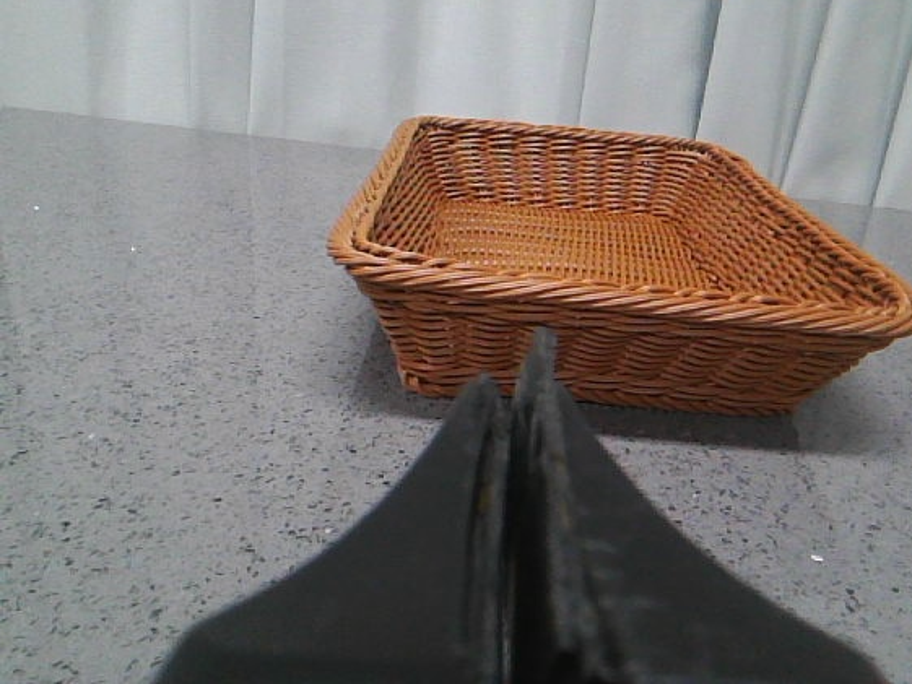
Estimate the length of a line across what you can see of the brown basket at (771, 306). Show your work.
Actual size ≈ 23.8 cm
Edge pixels: (328, 250), (904, 283)
Size in pixels = √((904 − 328)² + (283 − 250)²) = 577 px
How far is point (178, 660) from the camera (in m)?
0.05
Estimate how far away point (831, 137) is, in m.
0.78
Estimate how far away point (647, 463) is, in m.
0.31
